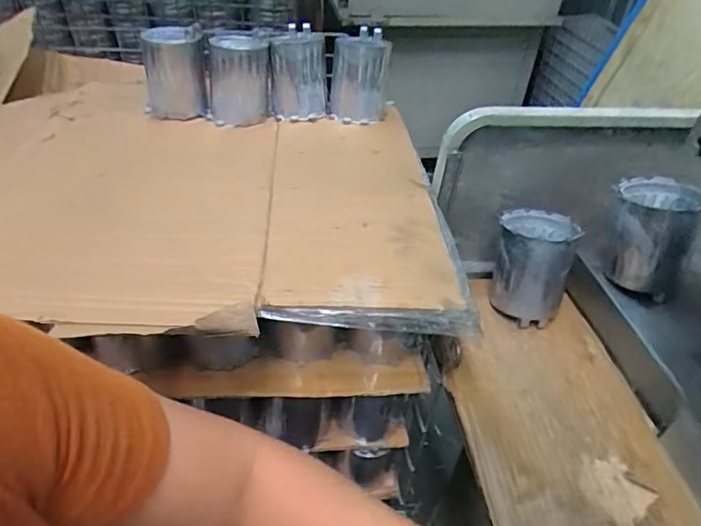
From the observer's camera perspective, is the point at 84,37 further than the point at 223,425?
Yes

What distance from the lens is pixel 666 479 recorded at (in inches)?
20.39

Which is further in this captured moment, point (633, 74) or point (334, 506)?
point (633, 74)

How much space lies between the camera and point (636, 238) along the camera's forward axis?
618 millimetres

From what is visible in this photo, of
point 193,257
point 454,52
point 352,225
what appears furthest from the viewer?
point 454,52

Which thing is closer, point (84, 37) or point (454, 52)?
point (84, 37)

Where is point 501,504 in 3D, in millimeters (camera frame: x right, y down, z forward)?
(139, 223, 485)

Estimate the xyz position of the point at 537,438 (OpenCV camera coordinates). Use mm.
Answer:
(194, 182, 546)

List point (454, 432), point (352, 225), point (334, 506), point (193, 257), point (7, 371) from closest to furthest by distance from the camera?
1. point (7, 371)
2. point (334, 506)
3. point (193, 257)
4. point (352, 225)
5. point (454, 432)

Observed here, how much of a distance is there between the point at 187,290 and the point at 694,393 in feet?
1.64

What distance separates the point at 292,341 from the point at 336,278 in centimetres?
13.9

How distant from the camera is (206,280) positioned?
0.51 meters

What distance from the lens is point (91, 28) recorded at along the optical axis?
150.8 centimetres

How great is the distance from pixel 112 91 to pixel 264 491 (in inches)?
29.71

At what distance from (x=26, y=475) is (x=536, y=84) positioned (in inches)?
83.07

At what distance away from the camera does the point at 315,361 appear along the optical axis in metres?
0.62

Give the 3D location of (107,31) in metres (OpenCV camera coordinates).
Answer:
(-0.680, -0.648, 1.422)

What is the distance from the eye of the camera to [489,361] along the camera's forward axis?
616 mm

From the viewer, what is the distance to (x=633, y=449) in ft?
1.76

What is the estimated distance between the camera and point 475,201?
2.295 feet

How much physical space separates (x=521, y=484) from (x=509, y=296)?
0.755ft

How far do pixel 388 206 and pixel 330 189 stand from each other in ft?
0.27

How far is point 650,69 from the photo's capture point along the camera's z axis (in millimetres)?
1636
